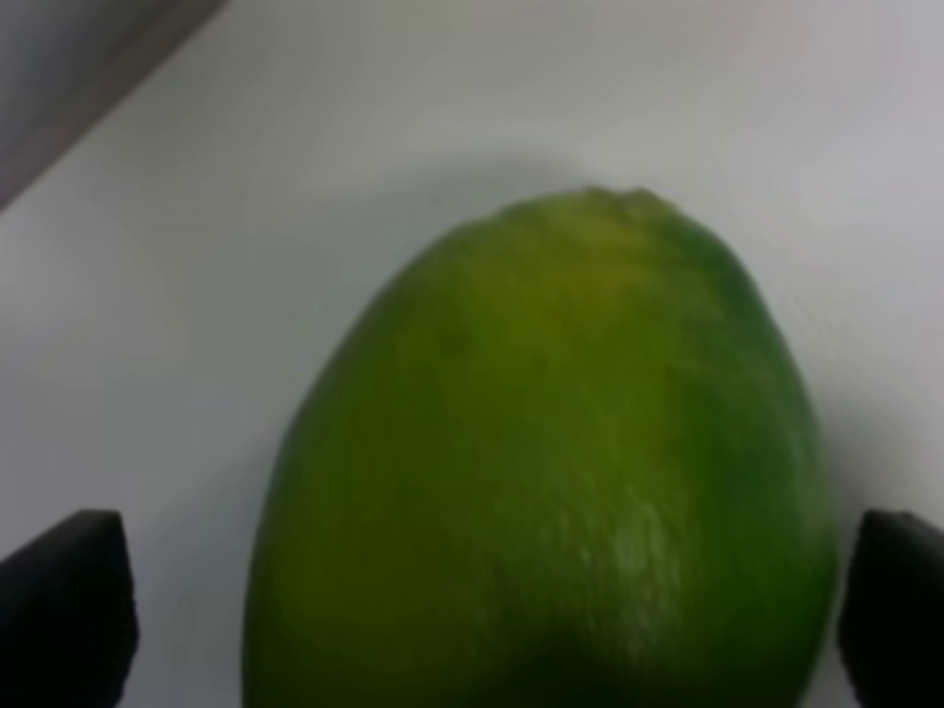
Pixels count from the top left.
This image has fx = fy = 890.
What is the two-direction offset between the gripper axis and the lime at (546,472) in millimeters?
Right by 3 mm, then up by 31 mm

